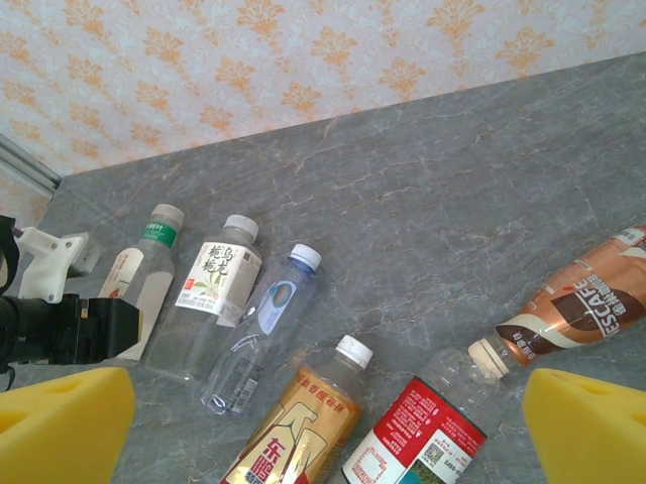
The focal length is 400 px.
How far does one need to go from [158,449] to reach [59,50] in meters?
0.53

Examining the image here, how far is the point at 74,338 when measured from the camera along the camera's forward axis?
0.35 metres

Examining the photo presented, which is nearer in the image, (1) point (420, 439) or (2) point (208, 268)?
(1) point (420, 439)

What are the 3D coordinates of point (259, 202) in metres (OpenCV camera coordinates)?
(-0.090, -0.049, 0.530)

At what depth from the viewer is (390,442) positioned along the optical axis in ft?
0.92

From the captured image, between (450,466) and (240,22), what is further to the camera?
(240,22)

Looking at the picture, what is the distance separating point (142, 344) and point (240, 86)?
0.36 meters

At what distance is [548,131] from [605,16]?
0.13 meters

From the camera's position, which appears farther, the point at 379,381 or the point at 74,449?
the point at 379,381

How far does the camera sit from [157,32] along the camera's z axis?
0.49 meters

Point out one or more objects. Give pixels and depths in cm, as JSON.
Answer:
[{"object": "white-labelled bottle", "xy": [212, 287], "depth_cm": 41.9}, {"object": "green cap", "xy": [162, 217], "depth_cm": 51.3}]

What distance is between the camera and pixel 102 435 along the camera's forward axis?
8.3cm

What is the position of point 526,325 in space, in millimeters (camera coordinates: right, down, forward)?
(155, 67, 304)

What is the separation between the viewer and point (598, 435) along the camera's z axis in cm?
7.0

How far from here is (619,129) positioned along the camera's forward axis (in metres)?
0.40

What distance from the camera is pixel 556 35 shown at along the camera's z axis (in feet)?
1.43

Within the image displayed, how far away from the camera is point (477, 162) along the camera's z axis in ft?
1.45

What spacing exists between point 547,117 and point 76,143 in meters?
0.74
